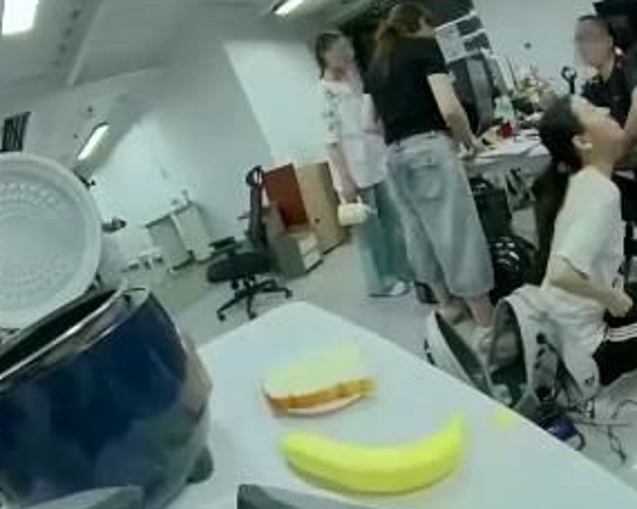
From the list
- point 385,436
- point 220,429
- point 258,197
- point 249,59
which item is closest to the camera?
point 385,436

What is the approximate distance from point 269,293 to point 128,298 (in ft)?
8.46

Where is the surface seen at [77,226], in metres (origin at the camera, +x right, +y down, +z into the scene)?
(-0.343, -0.055, 0.412)

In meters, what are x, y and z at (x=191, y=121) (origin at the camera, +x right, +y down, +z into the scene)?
(-1.312, -1.526, 3.542)

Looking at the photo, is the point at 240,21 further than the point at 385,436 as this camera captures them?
Yes

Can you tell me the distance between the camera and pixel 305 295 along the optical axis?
2654 mm

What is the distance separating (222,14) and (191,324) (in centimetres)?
306.8

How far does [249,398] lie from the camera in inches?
17.27

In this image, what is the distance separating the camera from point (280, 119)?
3.40m

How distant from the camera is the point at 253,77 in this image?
321.7 centimetres

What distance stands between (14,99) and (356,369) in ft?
11.65

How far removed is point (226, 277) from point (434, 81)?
6.488 ft

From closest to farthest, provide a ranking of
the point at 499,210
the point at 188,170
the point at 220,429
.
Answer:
the point at 220,429, the point at 499,210, the point at 188,170

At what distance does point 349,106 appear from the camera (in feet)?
6.41

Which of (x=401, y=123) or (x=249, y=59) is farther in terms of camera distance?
(x=249, y=59)

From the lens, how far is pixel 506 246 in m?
1.53

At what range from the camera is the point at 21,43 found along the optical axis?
1.82 meters

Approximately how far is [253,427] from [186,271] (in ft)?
13.06

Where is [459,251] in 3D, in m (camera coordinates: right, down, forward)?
(0.538, -0.022, 1.354)

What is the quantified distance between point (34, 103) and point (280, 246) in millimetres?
2664

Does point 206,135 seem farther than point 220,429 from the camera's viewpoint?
Yes

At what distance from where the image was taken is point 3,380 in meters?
0.17

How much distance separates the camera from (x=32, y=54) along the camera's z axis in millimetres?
2035
